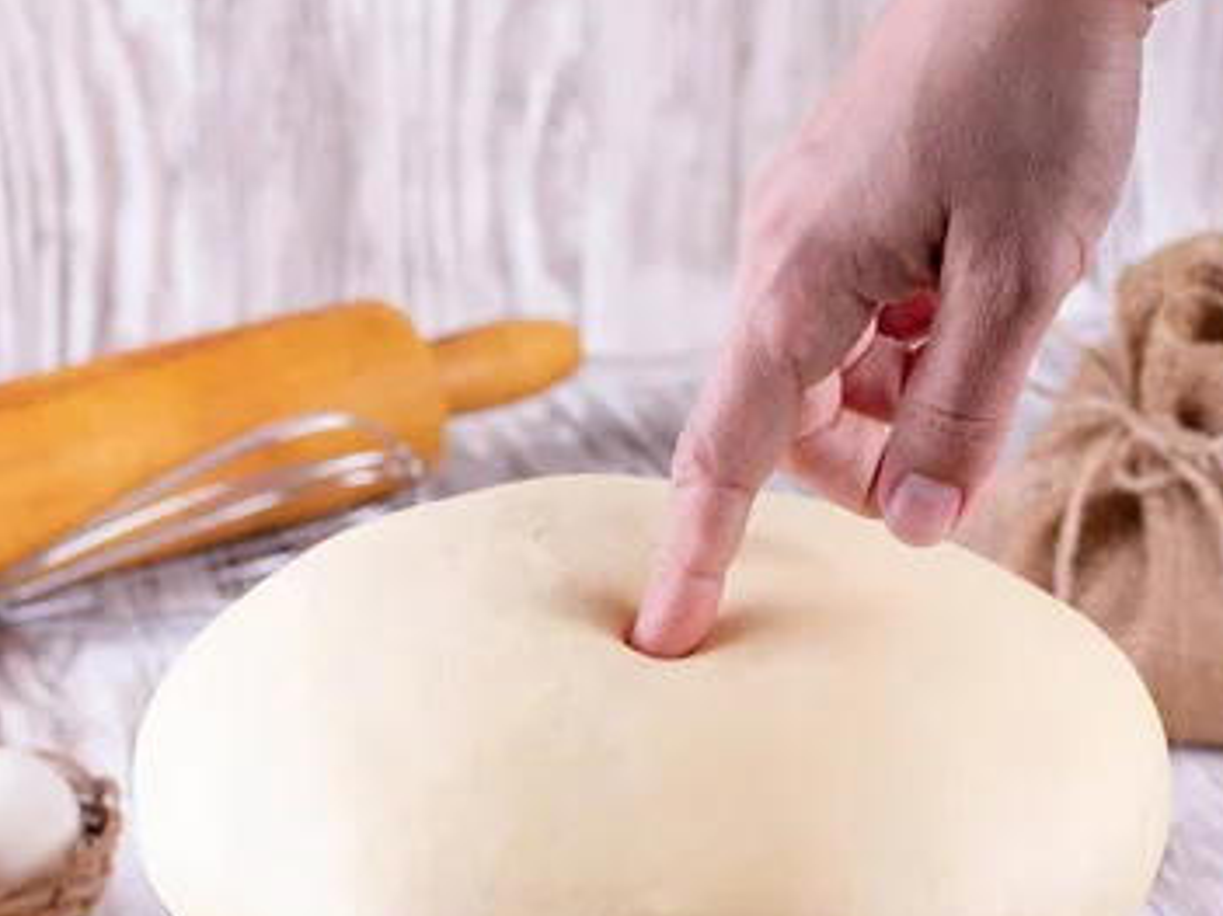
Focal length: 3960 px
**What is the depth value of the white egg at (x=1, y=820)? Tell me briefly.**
114.0 centimeters, roughly.

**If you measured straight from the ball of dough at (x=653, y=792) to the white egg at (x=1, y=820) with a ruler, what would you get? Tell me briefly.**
31.6 centimeters or so.

